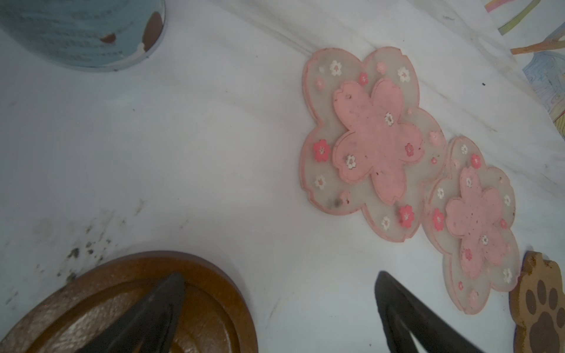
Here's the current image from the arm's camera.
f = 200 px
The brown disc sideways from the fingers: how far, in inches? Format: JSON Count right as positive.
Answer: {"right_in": -3.3}
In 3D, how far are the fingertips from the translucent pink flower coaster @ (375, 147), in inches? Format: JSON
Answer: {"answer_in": 5.0}
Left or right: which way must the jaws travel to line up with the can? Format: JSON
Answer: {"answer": "left"}
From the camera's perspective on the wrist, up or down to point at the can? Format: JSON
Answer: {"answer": "up"}
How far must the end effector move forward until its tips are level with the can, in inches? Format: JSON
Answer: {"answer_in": 1.7}
